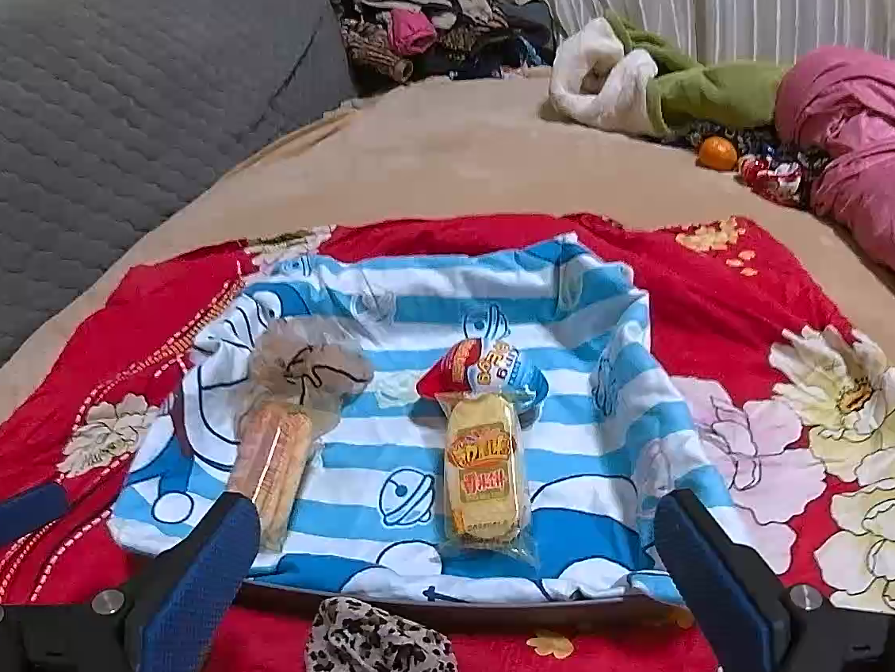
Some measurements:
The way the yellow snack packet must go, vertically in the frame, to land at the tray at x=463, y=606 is down.
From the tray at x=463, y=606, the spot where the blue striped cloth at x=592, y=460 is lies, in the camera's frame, 3.0 inches right, 1.8 inches up and 3.3 inches forward.
